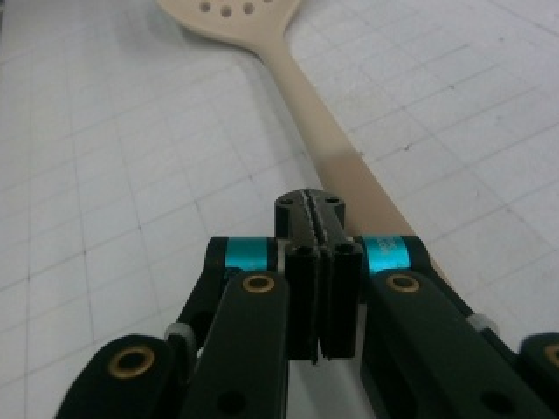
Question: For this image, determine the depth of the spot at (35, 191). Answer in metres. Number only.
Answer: 0.168

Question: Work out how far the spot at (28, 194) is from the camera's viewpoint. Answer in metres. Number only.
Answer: 0.168

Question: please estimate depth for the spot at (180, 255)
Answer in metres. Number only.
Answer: 0.132

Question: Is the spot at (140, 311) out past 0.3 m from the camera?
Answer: No.

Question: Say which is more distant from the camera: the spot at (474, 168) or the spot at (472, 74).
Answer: spot at (472, 74)

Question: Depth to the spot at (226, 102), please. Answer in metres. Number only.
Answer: 0.179

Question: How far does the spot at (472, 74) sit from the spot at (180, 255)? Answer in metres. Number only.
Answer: 0.138

